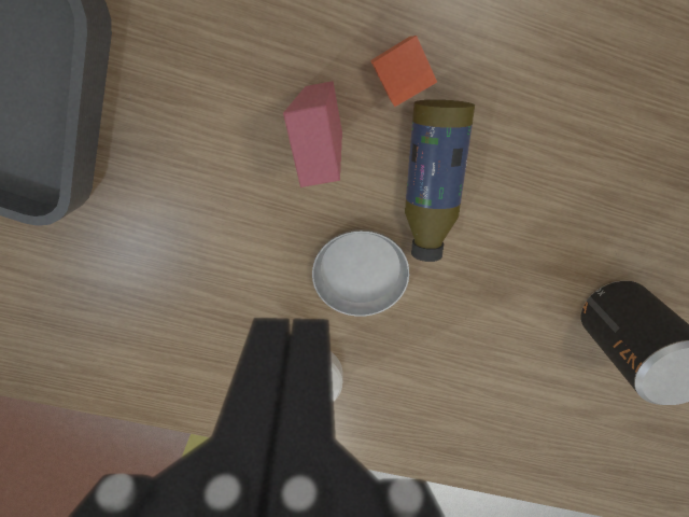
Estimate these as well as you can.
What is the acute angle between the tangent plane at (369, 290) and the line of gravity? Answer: 90°.
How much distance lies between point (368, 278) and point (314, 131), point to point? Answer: 234 mm.
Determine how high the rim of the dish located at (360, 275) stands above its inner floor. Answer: 14 mm.
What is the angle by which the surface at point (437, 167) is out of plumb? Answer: 79°.
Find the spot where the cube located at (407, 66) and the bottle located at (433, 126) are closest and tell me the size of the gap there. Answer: 7 mm.
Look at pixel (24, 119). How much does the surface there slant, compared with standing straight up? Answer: 90°.
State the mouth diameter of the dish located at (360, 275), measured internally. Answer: 96 mm.
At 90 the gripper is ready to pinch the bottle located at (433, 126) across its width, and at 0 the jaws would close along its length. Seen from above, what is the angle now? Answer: 89°.
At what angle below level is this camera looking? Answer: 63°.
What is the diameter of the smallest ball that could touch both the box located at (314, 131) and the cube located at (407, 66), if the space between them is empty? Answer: 36 mm.
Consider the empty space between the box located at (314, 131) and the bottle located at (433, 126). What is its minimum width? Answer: 59 mm.
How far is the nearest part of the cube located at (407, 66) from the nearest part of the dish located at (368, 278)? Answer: 118 mm.
